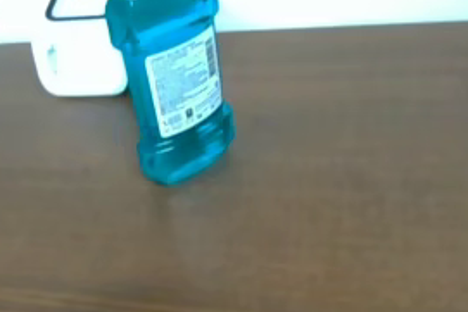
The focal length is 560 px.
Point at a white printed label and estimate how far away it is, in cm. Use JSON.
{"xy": [182, 69], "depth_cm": 36.1}
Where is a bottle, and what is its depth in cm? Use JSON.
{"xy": [163, 4], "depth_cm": 33.1}
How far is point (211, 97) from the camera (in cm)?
38.9
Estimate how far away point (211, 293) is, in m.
0.321
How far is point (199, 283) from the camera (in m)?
0.328
